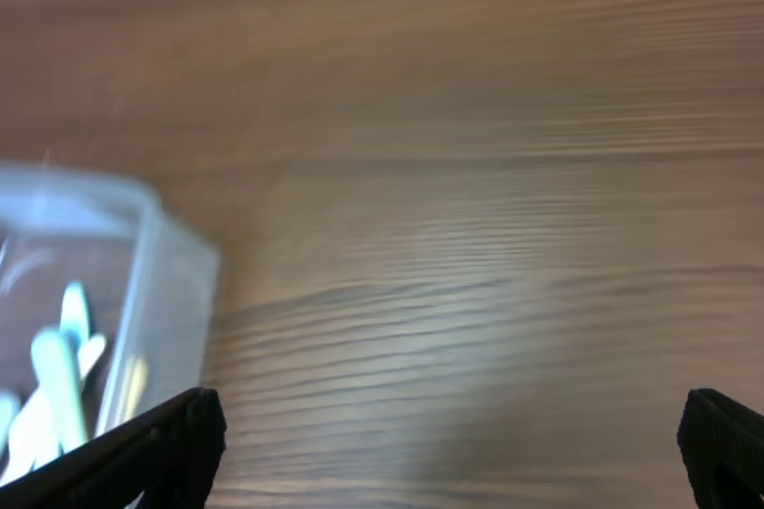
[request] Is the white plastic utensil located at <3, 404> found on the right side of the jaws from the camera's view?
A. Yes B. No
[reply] B
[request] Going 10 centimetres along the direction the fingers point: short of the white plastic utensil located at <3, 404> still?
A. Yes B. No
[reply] A
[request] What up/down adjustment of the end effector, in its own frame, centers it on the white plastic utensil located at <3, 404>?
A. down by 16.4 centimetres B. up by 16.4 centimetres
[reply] A
